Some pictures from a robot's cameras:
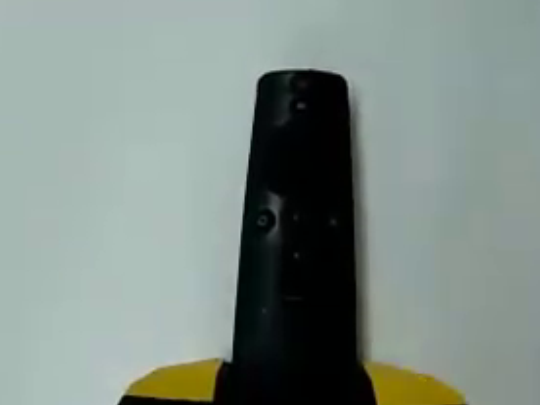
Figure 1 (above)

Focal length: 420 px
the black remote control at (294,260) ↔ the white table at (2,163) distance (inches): 6.0
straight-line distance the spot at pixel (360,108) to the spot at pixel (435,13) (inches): 3.3
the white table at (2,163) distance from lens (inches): 6.7
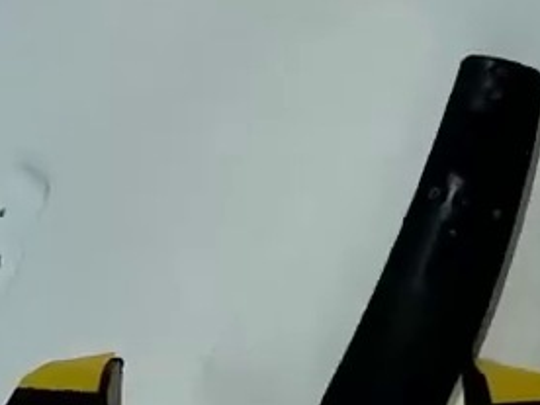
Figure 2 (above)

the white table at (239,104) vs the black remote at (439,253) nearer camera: black remote
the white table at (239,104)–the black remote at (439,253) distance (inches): 4.7
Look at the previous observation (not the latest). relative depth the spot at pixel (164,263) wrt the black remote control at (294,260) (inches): 1.3
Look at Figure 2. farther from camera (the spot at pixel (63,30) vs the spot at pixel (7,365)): spot at pixel (63,30)
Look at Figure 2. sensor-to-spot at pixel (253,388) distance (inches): 5.7
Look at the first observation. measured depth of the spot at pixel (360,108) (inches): 6.7
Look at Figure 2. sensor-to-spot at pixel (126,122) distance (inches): 8.9
